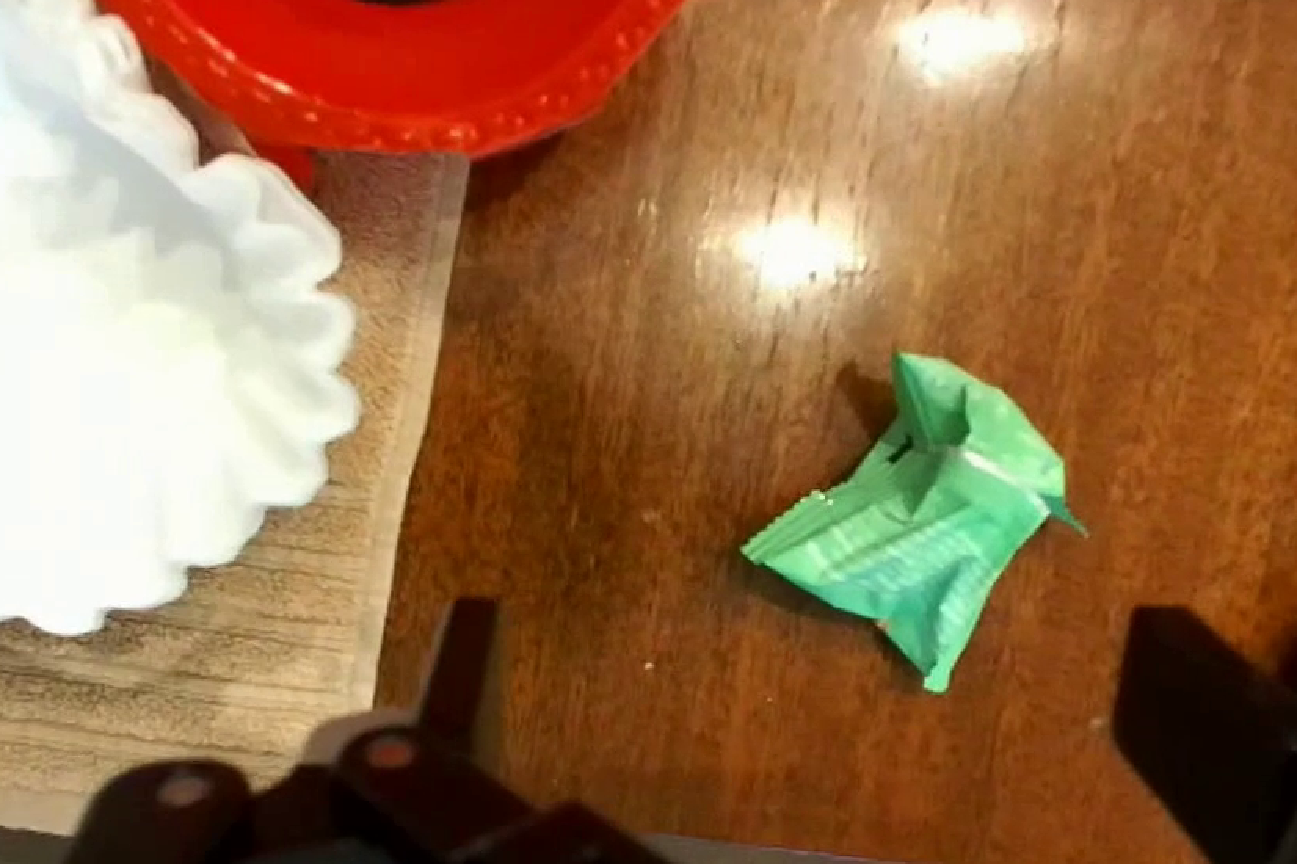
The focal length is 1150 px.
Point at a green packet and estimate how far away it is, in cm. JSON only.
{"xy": [899, 541], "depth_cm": 29.6}
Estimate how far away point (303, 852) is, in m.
0.11
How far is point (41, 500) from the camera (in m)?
0.28
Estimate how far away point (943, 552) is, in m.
0.29
